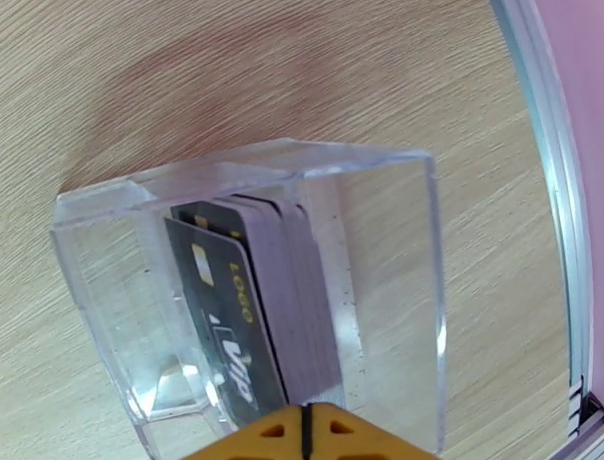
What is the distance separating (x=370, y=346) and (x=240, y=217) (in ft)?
0.39

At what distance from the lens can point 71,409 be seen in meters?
0.16

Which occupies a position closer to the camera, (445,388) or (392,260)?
(392,260)

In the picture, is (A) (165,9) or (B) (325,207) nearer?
(A) (165,9)

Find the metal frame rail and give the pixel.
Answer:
(531, 96)

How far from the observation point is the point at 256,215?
3.36 inches

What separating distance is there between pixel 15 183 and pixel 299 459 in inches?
5.54

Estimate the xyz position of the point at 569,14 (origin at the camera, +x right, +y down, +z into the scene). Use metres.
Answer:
(0.158, -0.124, 0.181)

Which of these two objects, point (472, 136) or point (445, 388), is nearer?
point (472, 136)

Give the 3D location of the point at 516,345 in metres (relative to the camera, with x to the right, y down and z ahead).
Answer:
(0.118, 0.064, 0.202)

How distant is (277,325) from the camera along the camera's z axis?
9.0cm

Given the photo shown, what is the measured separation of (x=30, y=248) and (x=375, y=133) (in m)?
0.14

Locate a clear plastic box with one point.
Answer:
(388, 229)

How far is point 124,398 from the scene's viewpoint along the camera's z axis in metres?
0.17

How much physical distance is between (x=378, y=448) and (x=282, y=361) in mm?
31

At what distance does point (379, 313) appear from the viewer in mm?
178

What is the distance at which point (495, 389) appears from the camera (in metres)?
0.21

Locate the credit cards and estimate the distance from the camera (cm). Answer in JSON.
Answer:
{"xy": [279, 299], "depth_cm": 9.0}

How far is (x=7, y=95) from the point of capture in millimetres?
123

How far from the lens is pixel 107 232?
145 mm
